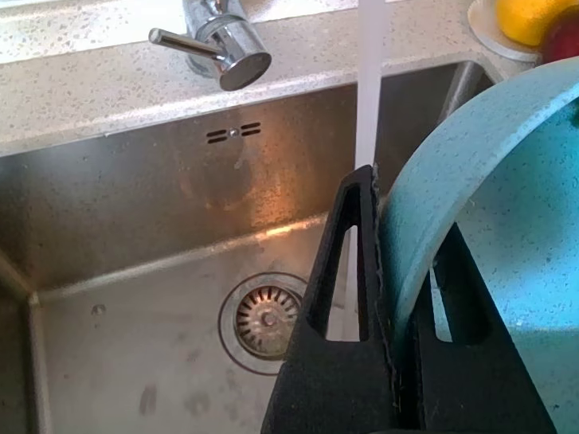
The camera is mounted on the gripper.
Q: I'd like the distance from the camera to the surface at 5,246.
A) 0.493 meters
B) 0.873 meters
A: A
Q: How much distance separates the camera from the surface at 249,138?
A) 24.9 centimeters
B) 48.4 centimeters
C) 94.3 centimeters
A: B
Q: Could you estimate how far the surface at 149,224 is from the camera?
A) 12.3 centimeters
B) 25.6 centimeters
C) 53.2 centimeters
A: C
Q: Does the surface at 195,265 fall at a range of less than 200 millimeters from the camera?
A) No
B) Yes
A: A
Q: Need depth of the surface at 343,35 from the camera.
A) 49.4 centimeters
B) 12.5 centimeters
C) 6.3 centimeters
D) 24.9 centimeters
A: A
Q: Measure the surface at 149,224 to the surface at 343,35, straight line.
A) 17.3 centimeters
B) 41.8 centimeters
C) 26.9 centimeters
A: C
